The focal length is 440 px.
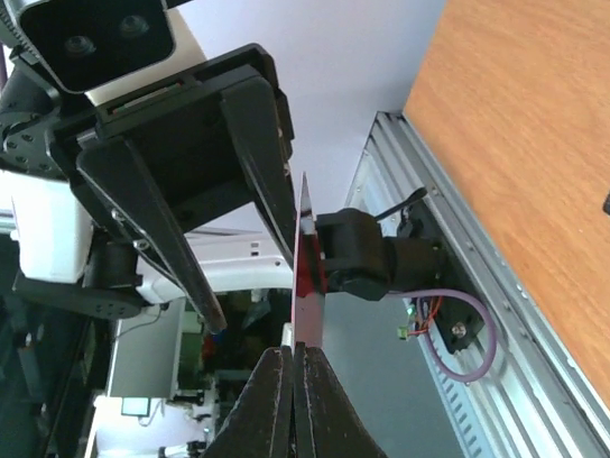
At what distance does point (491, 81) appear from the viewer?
1.492 feet

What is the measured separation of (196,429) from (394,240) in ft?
11.909

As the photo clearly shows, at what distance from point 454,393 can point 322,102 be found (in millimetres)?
462

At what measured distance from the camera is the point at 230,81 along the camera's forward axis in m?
0.173

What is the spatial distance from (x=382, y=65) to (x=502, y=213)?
353 mm

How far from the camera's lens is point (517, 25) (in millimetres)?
423

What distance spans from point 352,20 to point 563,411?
53.4 centimetres

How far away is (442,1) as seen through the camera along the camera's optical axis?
62.1cm

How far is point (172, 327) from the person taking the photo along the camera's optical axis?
3.393 feet

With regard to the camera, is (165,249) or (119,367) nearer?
(165,249)

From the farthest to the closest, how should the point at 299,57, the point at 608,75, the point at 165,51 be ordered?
the point at 299,57
the point at 608,75
the point at 165,51

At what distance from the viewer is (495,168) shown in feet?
1.447

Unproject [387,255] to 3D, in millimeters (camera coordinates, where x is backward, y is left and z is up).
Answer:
(-486, -89, -28)

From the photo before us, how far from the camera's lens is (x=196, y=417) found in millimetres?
3280

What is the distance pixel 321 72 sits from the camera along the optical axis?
669 millimetres

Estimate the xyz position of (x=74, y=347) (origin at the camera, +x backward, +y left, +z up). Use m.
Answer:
(-4.540, 2.405, -1.235)

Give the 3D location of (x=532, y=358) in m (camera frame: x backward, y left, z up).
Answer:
(-0.381, -0.192, -0.109)

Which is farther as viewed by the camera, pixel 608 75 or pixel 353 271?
pixel 353 271

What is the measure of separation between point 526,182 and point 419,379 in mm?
272

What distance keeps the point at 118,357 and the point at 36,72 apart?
0.803m

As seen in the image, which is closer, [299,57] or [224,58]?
[224,58]

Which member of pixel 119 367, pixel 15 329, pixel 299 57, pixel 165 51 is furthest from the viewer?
pixel 15 329

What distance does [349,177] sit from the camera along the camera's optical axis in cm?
81.7
